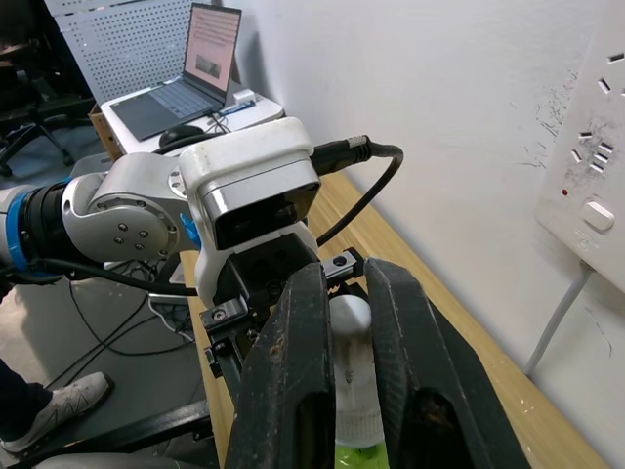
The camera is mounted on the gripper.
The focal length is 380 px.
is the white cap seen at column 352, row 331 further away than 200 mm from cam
no
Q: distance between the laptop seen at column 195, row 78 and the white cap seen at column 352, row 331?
Around 1037 mm, point to point.
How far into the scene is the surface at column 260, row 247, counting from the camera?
170 mm.
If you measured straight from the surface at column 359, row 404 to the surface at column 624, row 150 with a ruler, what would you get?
approx 176 mm
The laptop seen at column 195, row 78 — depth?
Depth: 984 mm.
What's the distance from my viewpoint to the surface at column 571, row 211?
I'd say 216 mm.
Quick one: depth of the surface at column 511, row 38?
Close to 249 mm.
